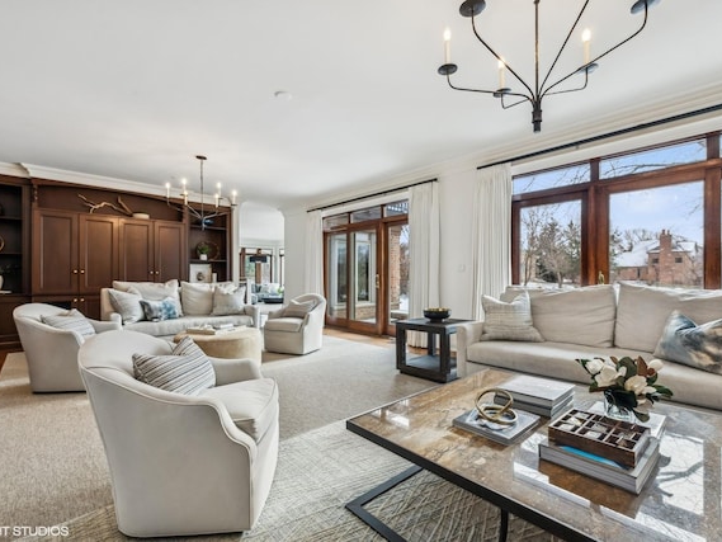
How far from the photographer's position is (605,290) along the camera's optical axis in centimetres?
312

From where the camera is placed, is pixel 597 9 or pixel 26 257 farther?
pixel 26 257

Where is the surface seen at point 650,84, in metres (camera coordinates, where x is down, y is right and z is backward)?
(-1.47, 2.29, -2.82)

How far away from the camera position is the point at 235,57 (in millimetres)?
2556

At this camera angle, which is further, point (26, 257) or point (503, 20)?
point (26, 257)

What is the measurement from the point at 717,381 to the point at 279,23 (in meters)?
3.33

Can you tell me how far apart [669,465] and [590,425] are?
252mm

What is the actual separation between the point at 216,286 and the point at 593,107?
17.3ft

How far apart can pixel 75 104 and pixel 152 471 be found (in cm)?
337

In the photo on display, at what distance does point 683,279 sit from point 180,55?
14.7ft

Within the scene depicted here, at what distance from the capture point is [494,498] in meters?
1.07

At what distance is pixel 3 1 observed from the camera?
206 centimetres

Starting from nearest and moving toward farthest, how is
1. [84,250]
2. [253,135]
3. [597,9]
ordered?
[597,9] < [253,135] < [84,250]

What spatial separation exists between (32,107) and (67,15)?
170 cm

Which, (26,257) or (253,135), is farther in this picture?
(26,257)

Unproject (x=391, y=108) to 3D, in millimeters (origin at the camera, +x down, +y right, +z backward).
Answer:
(-1473, 280, -3302)

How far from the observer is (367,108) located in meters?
3.30

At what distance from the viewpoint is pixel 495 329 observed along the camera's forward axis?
3.30m

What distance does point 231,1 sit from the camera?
6.65 ft

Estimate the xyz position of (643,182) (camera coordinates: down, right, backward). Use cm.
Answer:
(-85, 272, -343)

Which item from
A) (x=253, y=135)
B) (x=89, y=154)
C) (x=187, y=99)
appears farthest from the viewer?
(x=89, y=154)

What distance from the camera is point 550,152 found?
389cm

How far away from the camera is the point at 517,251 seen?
4411 millimetres
